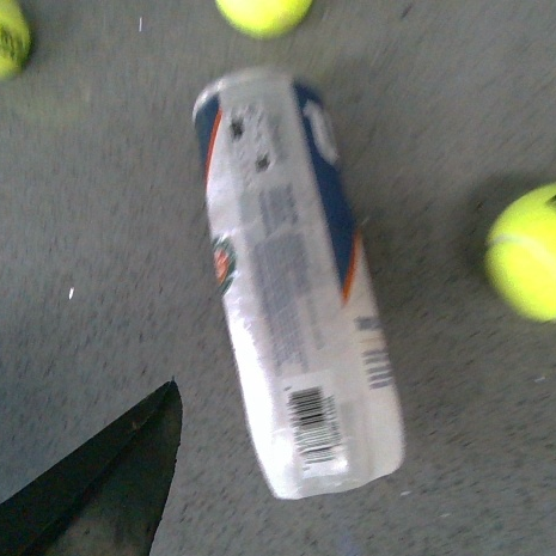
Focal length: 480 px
Input: How far ahead along the tool axis is the can near column 322, row 405 from the TCP in cm? No need to be exact. Write numbers in words.
Output: Eight centimetres
Input: How do I reposition the tool tip sideways and up or down so it's aimed at the can near column 322, row 405 in cm? No need to be exact. Write numbers in words.
Output: Left: one centimetre / down: seven centimetres
